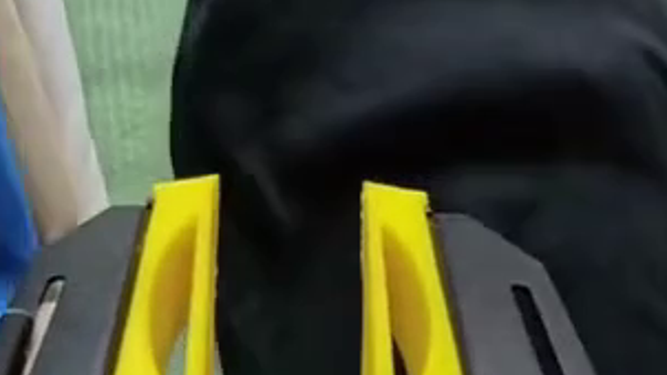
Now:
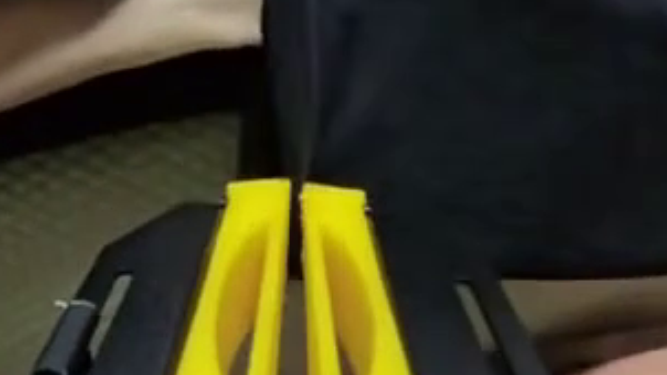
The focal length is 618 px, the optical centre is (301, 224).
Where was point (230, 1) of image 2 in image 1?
out of view
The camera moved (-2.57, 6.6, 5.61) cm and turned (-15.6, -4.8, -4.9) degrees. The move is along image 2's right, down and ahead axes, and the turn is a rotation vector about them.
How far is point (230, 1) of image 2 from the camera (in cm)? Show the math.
Same point in image 1: out of view, so can't triangulate
Estimated depth ≈ 17.1 cm
